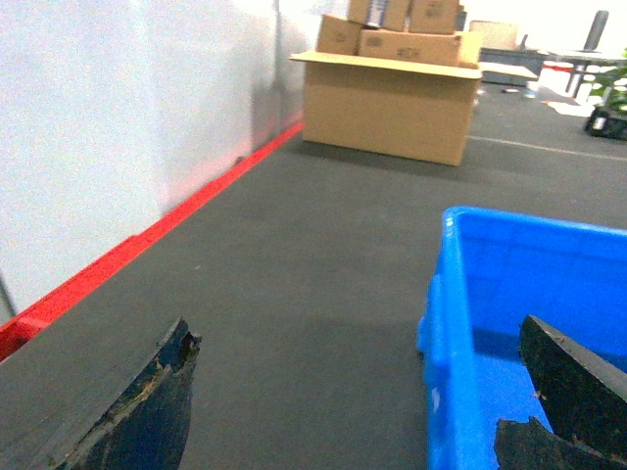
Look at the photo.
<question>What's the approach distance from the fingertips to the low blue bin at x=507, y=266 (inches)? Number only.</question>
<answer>11.4</answer>
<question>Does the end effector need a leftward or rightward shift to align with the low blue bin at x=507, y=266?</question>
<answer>right</answer>
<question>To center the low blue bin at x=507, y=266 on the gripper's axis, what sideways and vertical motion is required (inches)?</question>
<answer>right: 7.9 / down: 7.0</answer>
